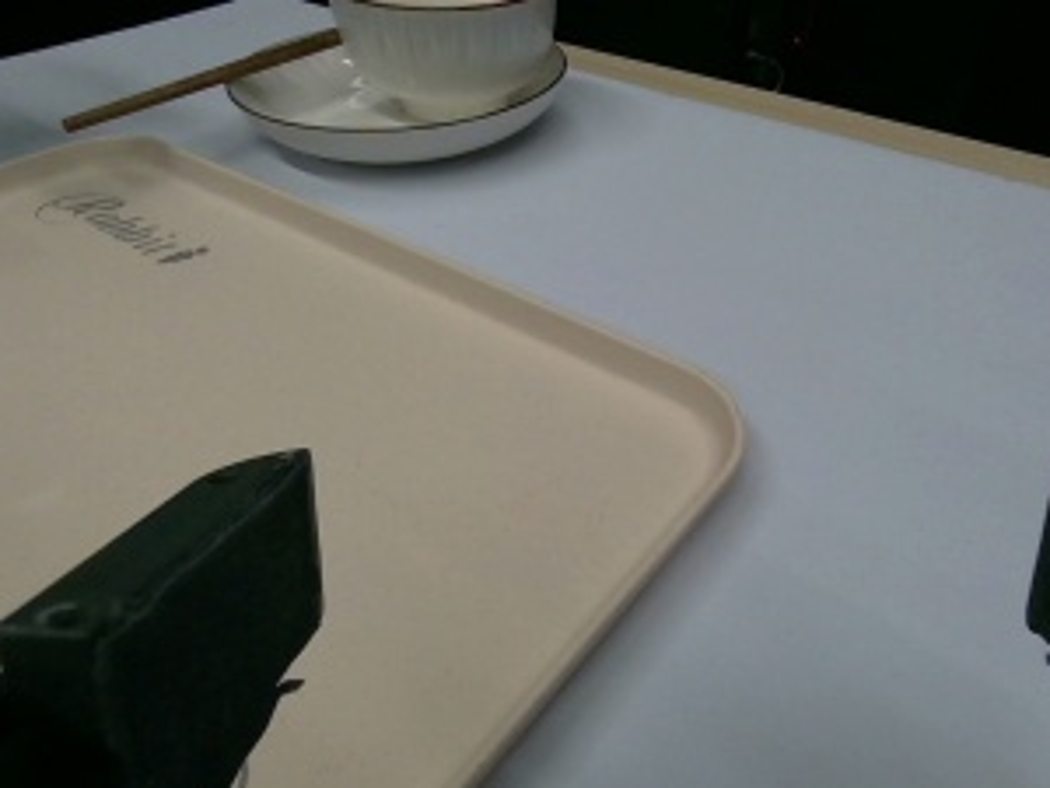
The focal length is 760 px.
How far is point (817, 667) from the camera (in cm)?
18.7
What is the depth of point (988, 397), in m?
0.26
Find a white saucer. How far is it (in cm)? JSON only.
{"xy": [348, 131], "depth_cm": 34.8}
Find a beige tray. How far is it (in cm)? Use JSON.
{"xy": [138, 323], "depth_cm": 28.3}
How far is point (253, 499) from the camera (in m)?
0.07
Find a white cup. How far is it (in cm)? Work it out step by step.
Position in the image: (446, 54)
Opposite edges: (351, 59), (544, 59)
Apparent size = 544 - 351 = 193 px
Physical size ≈ 9.7 cm
Depth = focal length * physical size / apparent size = 760 * 9.7 / 193 = 38.2 cm
